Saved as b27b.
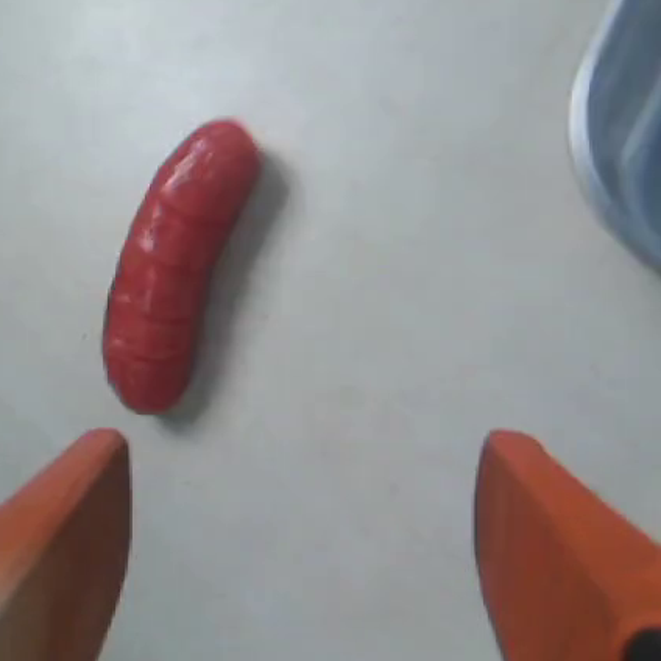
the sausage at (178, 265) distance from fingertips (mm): 124
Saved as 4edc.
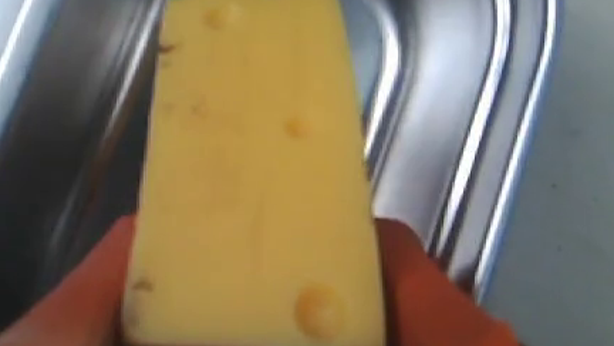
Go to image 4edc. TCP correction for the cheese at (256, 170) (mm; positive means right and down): (-1, -26)
